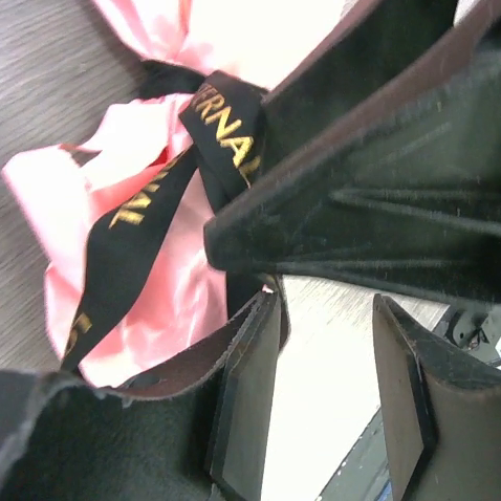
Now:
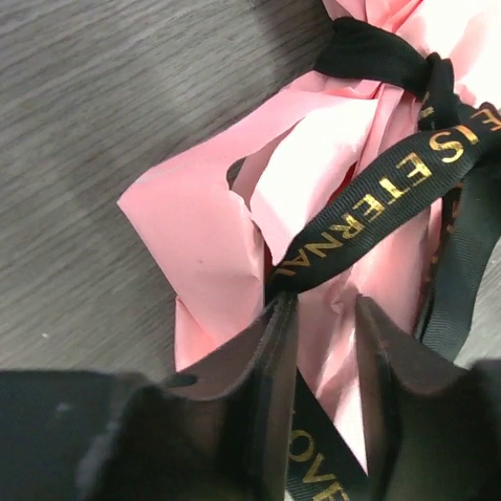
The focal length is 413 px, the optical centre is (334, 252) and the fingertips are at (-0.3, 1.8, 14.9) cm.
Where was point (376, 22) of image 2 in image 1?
[163, 59]
